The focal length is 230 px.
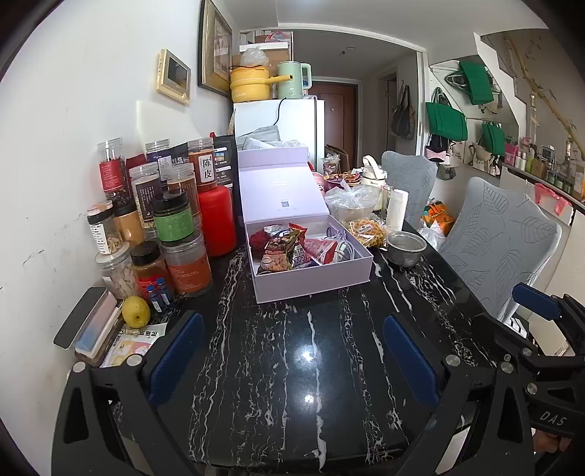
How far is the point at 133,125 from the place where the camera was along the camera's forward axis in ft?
1.28

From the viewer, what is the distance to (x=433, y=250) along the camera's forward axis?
0.52 m

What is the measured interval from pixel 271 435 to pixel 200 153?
0.50 meters

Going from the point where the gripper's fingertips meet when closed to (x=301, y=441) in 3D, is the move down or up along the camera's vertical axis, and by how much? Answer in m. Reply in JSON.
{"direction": "down", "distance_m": 0.177}

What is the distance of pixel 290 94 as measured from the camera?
3.404 ft

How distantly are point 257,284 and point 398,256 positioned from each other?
299 millimetres

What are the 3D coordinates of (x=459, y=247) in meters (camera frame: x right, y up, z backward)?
(0.594, 0.001, -0.630)

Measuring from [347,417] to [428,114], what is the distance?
2234mm

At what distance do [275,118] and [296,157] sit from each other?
0.59 meters

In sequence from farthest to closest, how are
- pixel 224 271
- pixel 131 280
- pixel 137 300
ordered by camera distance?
pixel 224 271 > pixel 131 280 > pixel 137 300

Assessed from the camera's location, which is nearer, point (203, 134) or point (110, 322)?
point (110, 322)

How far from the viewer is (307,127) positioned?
1.12 meters

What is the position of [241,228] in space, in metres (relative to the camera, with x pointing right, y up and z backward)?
(-0.140, 0.055, -0.628)

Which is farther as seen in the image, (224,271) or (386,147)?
(386,147)

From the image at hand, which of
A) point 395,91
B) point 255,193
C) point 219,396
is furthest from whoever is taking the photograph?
point 395,91

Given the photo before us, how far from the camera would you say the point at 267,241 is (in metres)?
0.48

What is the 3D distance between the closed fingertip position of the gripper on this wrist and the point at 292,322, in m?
0.23

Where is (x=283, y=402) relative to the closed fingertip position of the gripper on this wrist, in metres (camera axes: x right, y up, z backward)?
(-0.009, -0.151, -0.094)

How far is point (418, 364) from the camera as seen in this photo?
0.233 feet

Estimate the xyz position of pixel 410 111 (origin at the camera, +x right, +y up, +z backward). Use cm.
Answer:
(124.1, 142.3, -178.8)

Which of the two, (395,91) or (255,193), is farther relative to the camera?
(395,91)

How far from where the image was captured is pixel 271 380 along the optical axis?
25.2 centimetres

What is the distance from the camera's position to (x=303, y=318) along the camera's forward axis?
34.9 centimetres

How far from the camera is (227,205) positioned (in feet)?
1.60

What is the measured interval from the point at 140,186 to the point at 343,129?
13.342 ft

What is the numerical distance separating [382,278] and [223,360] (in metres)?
0.33

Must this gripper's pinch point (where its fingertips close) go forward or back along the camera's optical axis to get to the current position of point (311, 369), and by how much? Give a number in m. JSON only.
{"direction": "forward", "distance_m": 0.136}
